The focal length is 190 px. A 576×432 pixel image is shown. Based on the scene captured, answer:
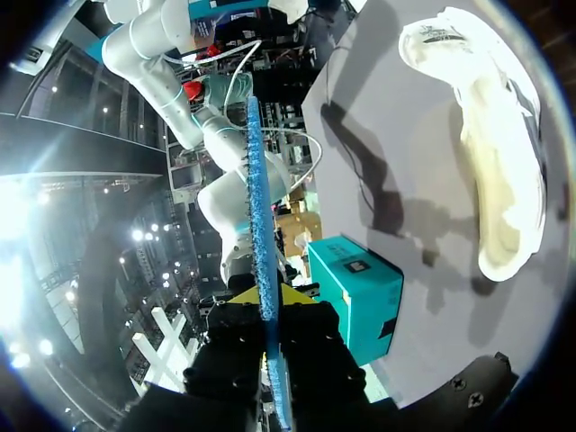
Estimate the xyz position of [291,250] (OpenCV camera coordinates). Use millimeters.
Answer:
(170, 634, 3403)

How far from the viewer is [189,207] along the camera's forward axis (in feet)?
19.04

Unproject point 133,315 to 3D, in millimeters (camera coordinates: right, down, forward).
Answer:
(-4045, 2732, 3475)

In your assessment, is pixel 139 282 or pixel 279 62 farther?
pixel 139 282

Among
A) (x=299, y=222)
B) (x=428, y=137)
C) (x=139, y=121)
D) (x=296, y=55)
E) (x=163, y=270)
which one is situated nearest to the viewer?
(x=428, y=137)

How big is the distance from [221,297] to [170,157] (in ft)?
8.19

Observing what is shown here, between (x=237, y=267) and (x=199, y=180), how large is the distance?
2267mm

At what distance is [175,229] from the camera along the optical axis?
19.333ft

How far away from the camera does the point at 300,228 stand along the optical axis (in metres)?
3.31

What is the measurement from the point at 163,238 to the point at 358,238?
643.6 cm

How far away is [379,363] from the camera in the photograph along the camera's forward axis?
0.43 meters

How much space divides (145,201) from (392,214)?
6192 millimetres

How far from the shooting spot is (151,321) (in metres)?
4.08

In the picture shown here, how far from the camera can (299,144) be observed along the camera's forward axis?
242.5cm

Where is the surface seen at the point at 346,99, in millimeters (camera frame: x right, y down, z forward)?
(181, -326, 443)

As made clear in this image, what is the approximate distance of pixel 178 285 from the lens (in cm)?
587.0

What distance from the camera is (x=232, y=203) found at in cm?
32.7

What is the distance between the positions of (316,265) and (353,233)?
7.69 inches

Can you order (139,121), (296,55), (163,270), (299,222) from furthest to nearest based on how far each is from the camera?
(163,270) → (139,121) → (299,222) → (296,55)

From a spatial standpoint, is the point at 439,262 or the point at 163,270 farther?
the point at 163,270

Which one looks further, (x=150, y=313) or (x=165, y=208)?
(x=165, y=208)

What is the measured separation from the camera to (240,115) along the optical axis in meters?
2.25

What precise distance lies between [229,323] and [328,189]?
29.39 inches
